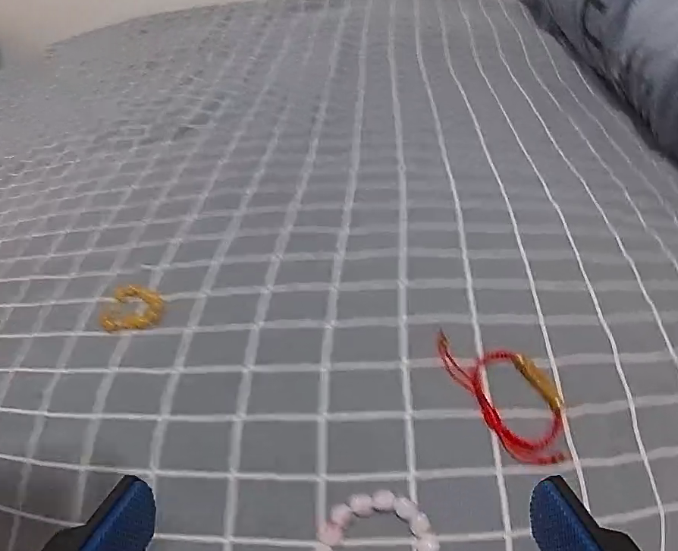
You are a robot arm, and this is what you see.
Q: How much distance separates the camera from the surface at (202, 70) (mm)? Just the number.
A: 771
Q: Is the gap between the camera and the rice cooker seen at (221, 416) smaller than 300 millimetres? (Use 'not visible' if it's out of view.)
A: not visible
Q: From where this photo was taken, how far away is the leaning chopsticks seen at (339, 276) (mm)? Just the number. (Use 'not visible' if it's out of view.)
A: not visible
Q: How much distance separates the camera from the grey checked bedspread seen at (336, 163) (mm)? Just the number. (Use 'not visible' if it's out of view.)
A: 496
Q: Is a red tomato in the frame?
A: No
